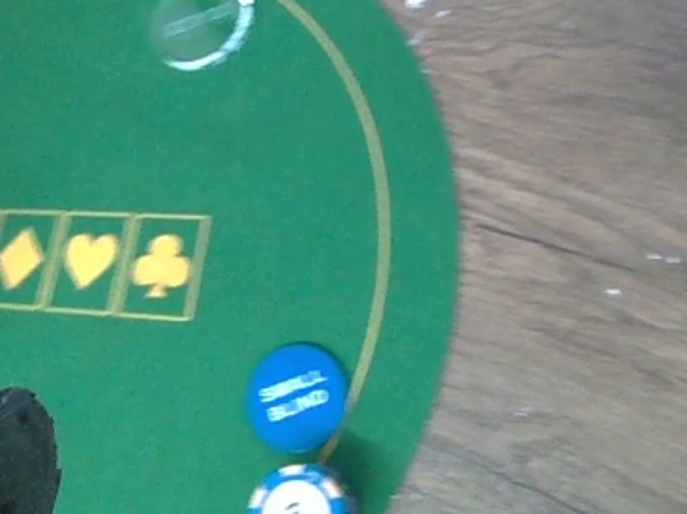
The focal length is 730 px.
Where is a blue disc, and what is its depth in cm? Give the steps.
Pixel: (297, 387)
Edges: (296, 344), (296, 453)
Apparent size = 453 - 344 = 109 px
Real size ≈ 4.9 cm
Distance = focal length · real size / apparent size = 730 · 4.9 / 109 = 32.8 cm
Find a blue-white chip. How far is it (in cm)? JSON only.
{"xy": [301, 513], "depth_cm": 29.7}
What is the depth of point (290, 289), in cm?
36.6
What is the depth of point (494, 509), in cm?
31.1
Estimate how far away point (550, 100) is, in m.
0.370
